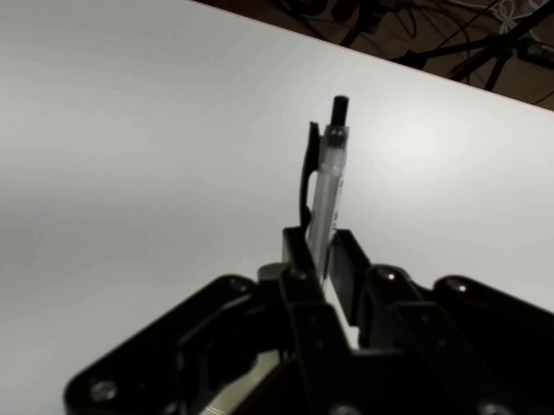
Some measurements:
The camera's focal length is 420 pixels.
**Question:** In this picture, how far from the camera is the brown floor @ (553,34)? Tell me briefly.
**Answer:** That's 163.7 cm.

**Question:** Estimate the camera's range to the surface at (155,253). Tell me briefly.
**Answer:** Its depth is about 32.9 cm.

**Question:** Estimate how far from the lens the surface at (212,176) is. Tell me briefly.
**Answer:** Somewhere near 35.4 cm.

**Question:** distance camera the surface at (55,217)
Tell me briefly.
**Answer:** It's about 31.5 cm away.

**Question:** Relative to the camera, is the surface at (353,300) nearer than the surface at (15,323)? Yes or no?
**Answer:** Yes.

**Question:** What is the depth value of the surface at (110,165)? Tell me briefly.
**Answer:** Roughly 33.4 cm from the viewpoint.

**Question:** The surface at (55,217) and the brown floor @ (553,34): distance? Tell me briefly.
**Answer:** They're about 188.1 cm apart.

